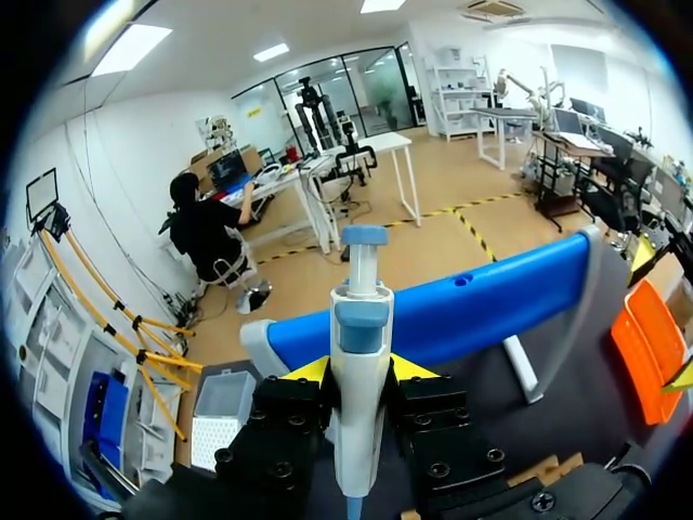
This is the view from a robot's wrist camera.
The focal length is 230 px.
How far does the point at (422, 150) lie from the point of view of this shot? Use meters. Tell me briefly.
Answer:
Looks like 3.32 m.
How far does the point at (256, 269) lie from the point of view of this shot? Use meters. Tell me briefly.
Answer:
Looks like 2.05 m.
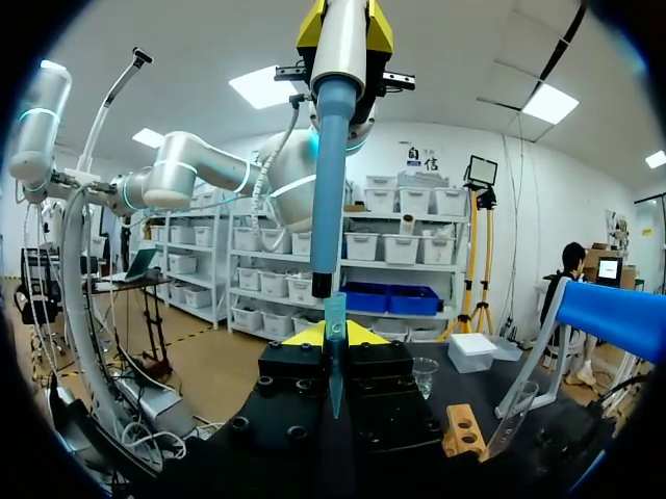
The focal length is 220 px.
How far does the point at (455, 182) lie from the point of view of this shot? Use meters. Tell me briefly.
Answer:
Looks like 2.15 m.
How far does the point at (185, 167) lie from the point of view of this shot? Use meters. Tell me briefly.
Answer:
Looks like 0.39 m.
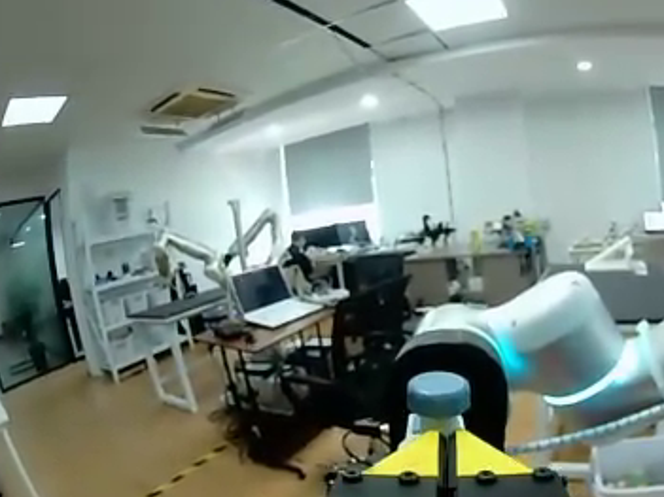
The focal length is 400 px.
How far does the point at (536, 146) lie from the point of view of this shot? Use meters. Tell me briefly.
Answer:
Looks like 4.15 m.
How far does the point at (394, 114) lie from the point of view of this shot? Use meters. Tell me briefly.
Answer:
Looks like 5.10 m.
